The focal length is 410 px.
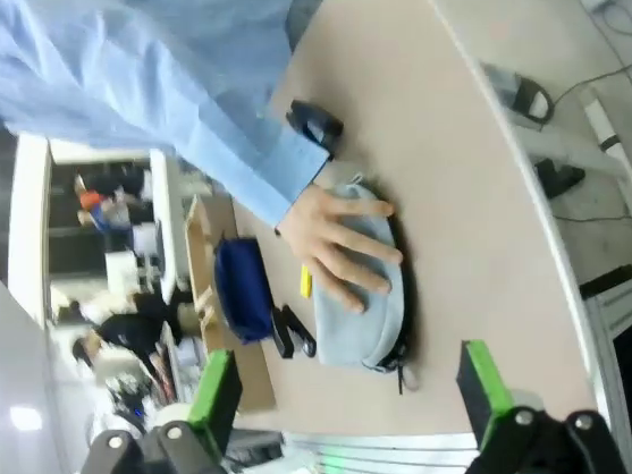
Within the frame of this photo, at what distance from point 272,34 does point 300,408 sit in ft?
2.314

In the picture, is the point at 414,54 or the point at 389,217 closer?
the point at 414,54

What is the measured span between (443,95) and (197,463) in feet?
1.225

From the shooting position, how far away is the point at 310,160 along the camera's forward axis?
44.8 centimetres

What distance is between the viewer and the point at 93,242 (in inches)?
195.23

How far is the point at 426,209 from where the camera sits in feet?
1.317

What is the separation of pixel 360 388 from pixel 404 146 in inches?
12.74

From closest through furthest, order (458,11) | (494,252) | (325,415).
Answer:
(494,252) < (325,415) < (458,11)

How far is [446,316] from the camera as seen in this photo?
1.257 feet

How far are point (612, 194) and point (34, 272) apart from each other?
5671 millimetres

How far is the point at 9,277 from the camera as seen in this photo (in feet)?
13.747

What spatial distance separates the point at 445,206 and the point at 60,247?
5605mm

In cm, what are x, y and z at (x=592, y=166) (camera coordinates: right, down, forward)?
(60.2, -15.9, 73.7)

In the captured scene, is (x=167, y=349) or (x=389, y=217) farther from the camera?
(x=167, y=349)

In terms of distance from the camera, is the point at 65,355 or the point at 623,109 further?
the point at 65,355

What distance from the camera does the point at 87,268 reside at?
15.991ft

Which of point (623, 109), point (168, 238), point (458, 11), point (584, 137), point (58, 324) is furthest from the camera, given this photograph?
point (58, 324)

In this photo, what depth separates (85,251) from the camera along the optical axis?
4.894 metres

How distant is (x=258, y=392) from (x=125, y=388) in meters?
0.620

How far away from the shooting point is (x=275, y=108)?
72.5 centimetres

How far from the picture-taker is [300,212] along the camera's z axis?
1.519 ft

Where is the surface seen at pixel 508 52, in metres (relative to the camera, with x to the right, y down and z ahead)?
(0.633, -0.615, 1.149)

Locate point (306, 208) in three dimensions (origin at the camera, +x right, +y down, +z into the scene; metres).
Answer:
(-0.010, -0.033, 0.459)
